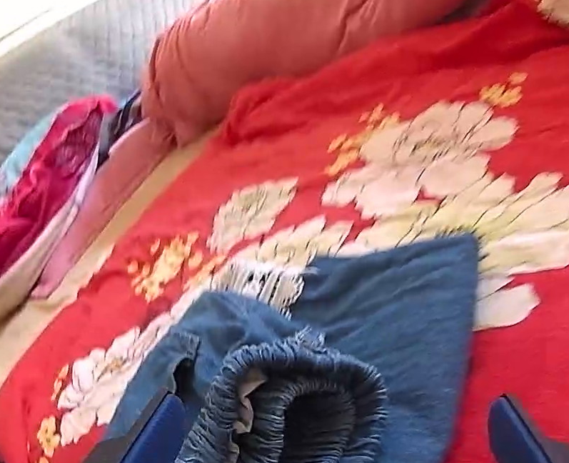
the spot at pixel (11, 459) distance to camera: 33.6 cm.
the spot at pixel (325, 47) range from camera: 61.1 cm.
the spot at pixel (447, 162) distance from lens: 32.0 cm.
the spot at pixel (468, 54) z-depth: 44.2 cm.
